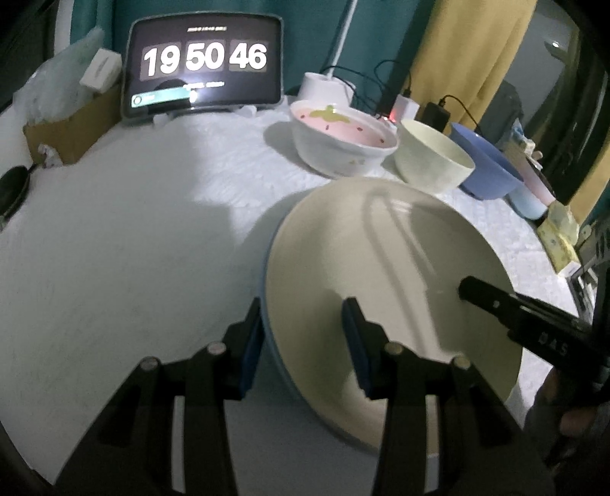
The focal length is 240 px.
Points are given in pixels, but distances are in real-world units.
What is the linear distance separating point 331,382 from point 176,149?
0.259 metres

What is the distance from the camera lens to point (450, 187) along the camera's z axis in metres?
0.248

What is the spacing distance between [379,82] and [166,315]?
19.61 inches

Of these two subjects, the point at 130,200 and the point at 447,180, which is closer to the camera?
the point at 130,200

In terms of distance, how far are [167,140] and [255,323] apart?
0.247m

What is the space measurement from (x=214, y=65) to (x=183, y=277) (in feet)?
1.005

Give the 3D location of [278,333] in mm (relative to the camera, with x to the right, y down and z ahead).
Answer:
(-11, 37, 96)

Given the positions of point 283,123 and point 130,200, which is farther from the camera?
point 283,123

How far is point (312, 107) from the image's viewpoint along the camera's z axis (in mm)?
244

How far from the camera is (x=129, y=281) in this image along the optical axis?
0.400ft

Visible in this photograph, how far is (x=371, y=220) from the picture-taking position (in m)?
0.177

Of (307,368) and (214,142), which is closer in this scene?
(307,368)

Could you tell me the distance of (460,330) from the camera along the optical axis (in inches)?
5.33

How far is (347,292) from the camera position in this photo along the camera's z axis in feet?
0.453

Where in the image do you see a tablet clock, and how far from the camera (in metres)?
[204,63], 0.236 metres

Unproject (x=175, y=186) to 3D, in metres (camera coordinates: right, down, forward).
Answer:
(-0.113, -0.053, 0.182)

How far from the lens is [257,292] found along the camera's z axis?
142 mm

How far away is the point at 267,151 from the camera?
24.4 centimetres
